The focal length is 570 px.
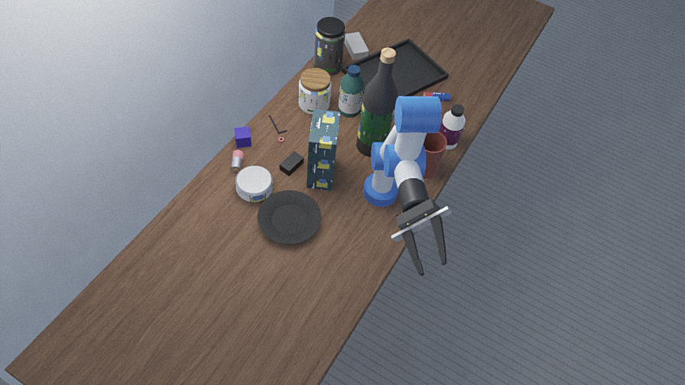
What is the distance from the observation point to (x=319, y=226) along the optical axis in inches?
50.11

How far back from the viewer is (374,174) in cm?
128.4

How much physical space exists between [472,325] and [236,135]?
1.072m

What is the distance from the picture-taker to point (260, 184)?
130.3 centimetres

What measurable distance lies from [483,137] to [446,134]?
3.603ft

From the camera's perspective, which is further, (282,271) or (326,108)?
(326,108)

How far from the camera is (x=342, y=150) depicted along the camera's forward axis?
4.680ft

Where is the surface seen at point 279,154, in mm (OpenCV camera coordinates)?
(-154, -92, 1402)

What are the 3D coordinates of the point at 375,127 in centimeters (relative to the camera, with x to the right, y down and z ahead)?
(7.7, -15.1, 133.0)

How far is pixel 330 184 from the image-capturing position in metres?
1.330

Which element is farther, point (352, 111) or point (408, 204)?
point (352, 111)

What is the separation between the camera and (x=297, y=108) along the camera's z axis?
1.496 m

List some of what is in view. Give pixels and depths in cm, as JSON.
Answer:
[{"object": "battery", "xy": [441, 95], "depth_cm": 153.7}, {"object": "box", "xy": [322, 149], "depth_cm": 123.0}, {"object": "can", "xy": [254, 183], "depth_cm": 130.3}, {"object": "block", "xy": [291, 163], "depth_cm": 136.2}]

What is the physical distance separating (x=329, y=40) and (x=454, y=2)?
55.7 centimetres

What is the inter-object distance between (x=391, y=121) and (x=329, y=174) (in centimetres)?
19.3

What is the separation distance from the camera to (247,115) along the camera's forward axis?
2.124 meters

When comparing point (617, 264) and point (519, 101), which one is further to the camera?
point (519, 101)

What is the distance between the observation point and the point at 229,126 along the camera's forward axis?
80.46 inches
